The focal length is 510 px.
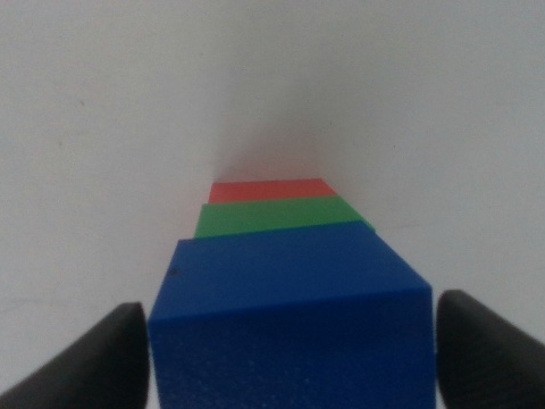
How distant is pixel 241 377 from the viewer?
99mm

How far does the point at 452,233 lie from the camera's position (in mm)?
234

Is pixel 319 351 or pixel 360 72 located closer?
pixel 319 351

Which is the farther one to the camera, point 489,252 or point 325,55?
point 489,252

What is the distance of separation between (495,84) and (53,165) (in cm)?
19.2

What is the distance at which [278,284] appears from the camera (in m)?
0.112

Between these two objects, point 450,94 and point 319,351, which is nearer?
point 319,351

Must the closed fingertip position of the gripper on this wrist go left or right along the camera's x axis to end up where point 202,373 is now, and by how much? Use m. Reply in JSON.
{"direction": "left", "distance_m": 0.021}

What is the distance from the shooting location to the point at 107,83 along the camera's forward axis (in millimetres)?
213

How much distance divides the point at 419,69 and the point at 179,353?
169 mm

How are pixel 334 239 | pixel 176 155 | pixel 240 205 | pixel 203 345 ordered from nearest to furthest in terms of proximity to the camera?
pixel 203 345, pixel 334 239, pixel 240 205, pixel 176 155

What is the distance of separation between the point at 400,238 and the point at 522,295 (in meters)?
0.067

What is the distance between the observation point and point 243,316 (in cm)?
10.0

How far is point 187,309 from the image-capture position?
0.101m

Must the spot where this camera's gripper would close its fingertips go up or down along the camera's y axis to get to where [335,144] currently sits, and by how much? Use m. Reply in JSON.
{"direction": "up", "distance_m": 0.055}

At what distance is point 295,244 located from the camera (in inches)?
5.75

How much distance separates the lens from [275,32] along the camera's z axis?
0.700 feet

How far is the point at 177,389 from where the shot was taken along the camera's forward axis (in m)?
0.098

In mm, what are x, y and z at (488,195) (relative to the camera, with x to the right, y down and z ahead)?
(98, -4, 232)

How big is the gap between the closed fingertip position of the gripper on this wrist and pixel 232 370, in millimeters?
25

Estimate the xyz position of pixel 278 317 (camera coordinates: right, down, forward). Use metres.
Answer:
(0.001, 0.022, 0.100)

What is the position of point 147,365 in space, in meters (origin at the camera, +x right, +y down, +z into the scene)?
(-0.028, 0.036, 0.115)

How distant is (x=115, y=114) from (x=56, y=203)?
1.80 inches

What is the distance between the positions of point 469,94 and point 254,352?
0.171 m

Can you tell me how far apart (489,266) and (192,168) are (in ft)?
0.472

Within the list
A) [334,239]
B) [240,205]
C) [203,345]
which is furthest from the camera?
[240,205]

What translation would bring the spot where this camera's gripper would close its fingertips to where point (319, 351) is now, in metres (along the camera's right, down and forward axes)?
(0.002, 0.000, -0.018)
